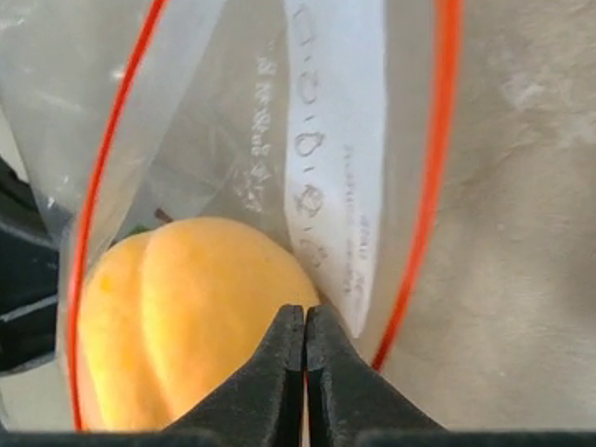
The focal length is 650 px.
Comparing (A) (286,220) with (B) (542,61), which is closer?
(B) (542,61)

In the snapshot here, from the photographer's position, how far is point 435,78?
0.177 metres

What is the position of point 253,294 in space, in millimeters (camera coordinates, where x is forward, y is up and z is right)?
(181, -20, -12)

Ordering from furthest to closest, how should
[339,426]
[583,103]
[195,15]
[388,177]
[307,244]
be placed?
[195,15] → [307,244] → [388,177] → [583,103] → [339,426]

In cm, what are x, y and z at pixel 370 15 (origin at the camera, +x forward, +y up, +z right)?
(17.5, 5.5, 1.9)

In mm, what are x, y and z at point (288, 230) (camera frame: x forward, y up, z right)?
(216, -2, -3)

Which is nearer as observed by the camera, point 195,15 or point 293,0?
point 293,0

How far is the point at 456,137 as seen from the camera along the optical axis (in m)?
0.176

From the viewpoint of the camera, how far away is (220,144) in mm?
239

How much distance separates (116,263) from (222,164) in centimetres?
6.2

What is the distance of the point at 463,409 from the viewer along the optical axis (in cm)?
18.5

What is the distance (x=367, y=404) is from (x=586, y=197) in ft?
0.311

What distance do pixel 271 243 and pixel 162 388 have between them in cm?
5.4

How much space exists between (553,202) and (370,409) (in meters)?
0.097

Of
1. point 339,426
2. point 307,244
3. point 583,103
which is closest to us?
point 339,426

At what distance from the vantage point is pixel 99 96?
0.954 feet

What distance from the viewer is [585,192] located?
0.154 metres

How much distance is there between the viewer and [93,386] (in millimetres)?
183

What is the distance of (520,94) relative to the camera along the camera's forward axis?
0.162 metres

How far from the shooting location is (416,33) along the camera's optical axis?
0.569ft

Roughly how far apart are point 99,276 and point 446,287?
0.336 feet

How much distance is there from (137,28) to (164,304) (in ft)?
0.459

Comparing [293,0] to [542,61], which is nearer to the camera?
[542,61]
